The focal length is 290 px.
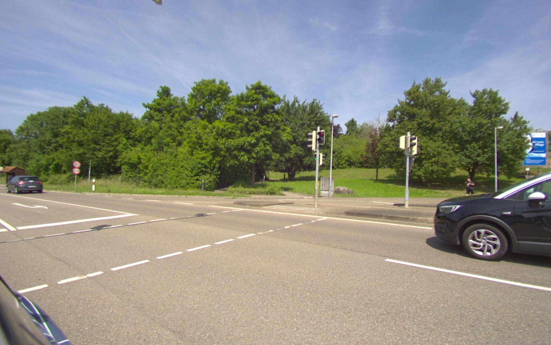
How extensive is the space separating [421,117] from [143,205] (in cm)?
3002

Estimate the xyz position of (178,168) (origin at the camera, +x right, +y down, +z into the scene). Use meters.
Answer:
(-9.70, -0.37, 28.77)

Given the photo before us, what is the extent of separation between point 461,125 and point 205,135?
2702cm

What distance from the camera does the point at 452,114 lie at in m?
34.4

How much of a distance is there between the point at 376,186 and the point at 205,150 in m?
19.1

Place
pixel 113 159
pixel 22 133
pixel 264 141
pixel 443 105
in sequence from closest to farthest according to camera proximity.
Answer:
pixel 264 141
pixel 443 105
pixel 113 159
pixel 22 133

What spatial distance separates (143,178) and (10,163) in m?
48.6

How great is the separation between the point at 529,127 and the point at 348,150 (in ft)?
100

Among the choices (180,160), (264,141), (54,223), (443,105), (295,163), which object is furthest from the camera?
(295,163)

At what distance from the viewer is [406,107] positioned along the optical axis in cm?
3360

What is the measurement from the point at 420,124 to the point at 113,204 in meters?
31.0

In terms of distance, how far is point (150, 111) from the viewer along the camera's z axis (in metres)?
36.4

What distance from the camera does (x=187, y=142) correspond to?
3256cm

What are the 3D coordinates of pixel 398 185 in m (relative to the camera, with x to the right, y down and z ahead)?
(14.66, 1.47, 34.81)

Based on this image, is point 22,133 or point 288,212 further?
point 22,133

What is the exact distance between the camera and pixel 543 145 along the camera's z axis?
122 feet

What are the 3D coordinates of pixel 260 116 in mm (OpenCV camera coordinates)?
(-1360, -4786, 25708)

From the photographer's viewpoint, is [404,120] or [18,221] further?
[404,120]

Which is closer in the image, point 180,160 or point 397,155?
point 180,160

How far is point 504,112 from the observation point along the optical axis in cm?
3118

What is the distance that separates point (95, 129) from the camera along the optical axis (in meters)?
38.0

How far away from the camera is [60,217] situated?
10209mm

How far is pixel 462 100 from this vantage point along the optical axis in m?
34.6
